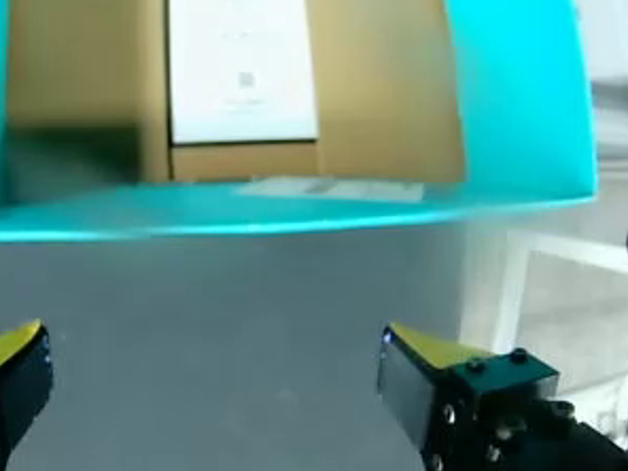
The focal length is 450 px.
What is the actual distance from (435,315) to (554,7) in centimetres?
26.9

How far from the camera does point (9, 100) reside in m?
0.288

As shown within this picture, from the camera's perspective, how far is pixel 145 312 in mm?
339

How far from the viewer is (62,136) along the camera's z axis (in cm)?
30.5

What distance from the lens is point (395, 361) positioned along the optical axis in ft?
0.376

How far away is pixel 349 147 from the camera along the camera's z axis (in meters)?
0.356

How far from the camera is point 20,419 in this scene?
0.086 m

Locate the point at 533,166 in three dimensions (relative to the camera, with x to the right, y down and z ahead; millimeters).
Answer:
(159, -43, 293)

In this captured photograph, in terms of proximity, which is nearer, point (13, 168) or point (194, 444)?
point (13, 168)

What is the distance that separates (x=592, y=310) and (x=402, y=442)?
0.379m

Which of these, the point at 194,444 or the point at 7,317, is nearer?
the point at 7,317

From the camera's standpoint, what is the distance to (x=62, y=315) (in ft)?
1.065

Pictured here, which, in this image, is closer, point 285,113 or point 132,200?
point 132,200

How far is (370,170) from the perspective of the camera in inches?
14.28

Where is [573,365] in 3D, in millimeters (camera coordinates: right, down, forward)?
(401, 205, 581)

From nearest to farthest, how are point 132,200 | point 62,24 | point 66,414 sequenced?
point 132,200 → point 62,24 → point 66,414

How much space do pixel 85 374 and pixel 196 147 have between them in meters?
0.215

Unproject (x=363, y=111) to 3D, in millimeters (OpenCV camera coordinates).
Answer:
(42, -99, 355)

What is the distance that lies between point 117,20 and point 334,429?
0.401m

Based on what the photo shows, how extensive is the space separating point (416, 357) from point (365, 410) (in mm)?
321

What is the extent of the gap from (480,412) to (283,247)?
285 millimetres

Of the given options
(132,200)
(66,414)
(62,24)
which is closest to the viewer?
(132,200)

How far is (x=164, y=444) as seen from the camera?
0.359m
